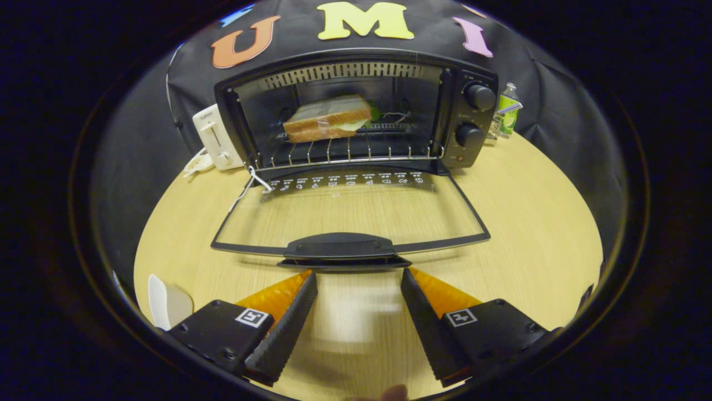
For this image, determine the depth of the black toaster oven at pixel (356, 112). Report lengths in m. Tell me briefly.
Answer: 0.186 m, roughly.
For this image, determine the depth of the white pop-up toaster at pixel (215, 136). Report lengths in m. Tell me briefly.
Answer: 0.214 m, roughly.
For this image, determine the depth of the spot at pixel (466, 250). Report lengths in m. Tell me briefly.
Answer: 0.165 m, roughly.
For this image, determine the depth of the spot at pixel (475, 250). Report lengths in m. Tell me briefly.
Answer: 0.164 m, roughly.
For this image, determine the depth of the spot at pixel (423, 291). Report lengths in m. Tell me briefly.
Answer: 0.107 m, roughly.
For this image, determine the depth of the spot at pixel (431, 292). Report lengths in m. Tell me briefly.
Answer: 0.105 m, roughly.
